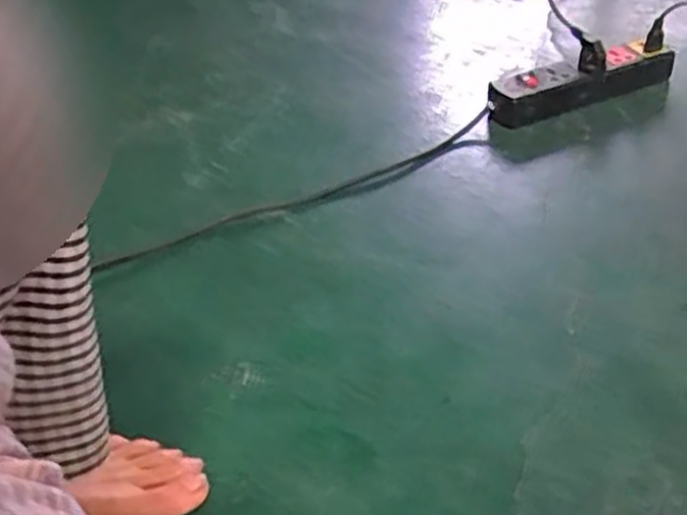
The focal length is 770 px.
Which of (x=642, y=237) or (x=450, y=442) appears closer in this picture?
(x=450, y=442)

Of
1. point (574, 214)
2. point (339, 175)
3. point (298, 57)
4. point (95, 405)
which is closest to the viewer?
point (95, 405)

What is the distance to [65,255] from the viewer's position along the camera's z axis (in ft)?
1.317

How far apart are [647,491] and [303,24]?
887mm

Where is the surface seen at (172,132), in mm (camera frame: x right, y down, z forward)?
(-202, -151, 1015)

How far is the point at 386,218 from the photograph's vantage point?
2.644 feet

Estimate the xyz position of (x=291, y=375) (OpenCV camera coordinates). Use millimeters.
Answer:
(-42, 100, 666)

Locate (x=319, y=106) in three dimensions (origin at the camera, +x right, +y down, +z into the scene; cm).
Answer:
(-2.7, -18.7, 100.0)

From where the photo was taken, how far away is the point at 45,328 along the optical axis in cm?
42.1

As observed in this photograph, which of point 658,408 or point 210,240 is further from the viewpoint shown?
point 210,240

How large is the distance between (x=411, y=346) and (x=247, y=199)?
28.7 centimetres

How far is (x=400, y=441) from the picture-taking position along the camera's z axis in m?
0.593

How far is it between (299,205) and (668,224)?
389mm

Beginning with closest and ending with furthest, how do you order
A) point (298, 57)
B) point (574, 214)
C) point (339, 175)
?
1. point (574, 214)
2. point (339, 175)
3. point (298, 57)

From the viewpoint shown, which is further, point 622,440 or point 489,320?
point 489,320

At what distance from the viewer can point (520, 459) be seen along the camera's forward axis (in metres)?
0.565

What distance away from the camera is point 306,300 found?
73.0 cm

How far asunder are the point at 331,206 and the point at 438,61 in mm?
370

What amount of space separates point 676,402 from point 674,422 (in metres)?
0.021

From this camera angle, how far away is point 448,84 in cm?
106.1

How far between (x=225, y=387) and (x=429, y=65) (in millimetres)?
603

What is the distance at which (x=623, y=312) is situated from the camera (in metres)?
0.675

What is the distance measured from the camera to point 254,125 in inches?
38.90
